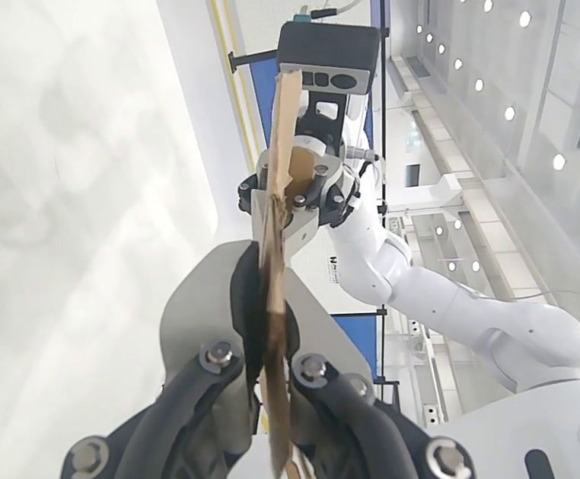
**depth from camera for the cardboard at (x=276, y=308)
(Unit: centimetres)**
11.0 cm.

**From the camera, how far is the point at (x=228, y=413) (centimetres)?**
8.6 cm.

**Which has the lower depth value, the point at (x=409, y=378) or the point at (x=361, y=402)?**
The point at (x=361, y=402).

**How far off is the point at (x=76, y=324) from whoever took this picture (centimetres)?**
33.0 cm.

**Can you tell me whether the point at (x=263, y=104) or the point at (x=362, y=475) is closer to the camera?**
The point at (x=362, y=475).

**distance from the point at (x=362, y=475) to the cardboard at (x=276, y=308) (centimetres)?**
5.4 cm.

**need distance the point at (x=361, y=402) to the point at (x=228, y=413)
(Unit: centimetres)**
3.2 cm.

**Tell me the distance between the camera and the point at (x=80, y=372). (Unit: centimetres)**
32.7 cm.

